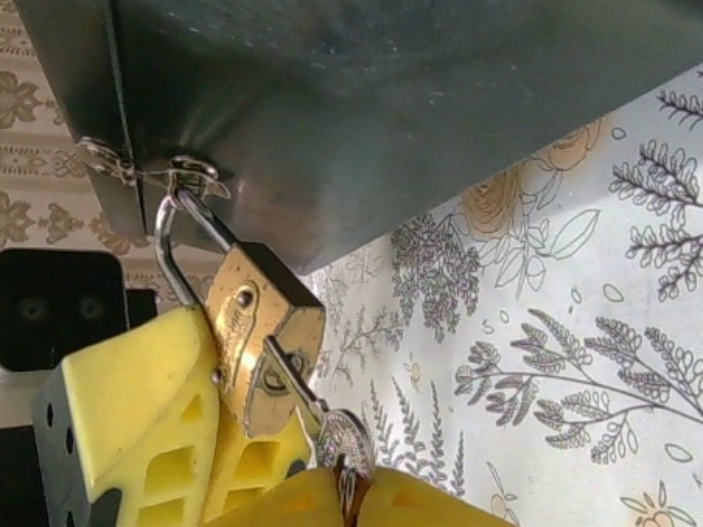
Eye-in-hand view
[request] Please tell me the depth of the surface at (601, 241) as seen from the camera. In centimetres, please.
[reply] 14.5 centimetres
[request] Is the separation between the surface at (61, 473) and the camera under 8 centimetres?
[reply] No
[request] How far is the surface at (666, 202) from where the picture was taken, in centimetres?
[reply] 12.7 centimetres
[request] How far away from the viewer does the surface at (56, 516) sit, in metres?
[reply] 0.133 metres
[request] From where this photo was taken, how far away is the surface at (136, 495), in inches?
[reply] 4.7 inches
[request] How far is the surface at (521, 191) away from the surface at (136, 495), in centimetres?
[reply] 12.9 centimetres
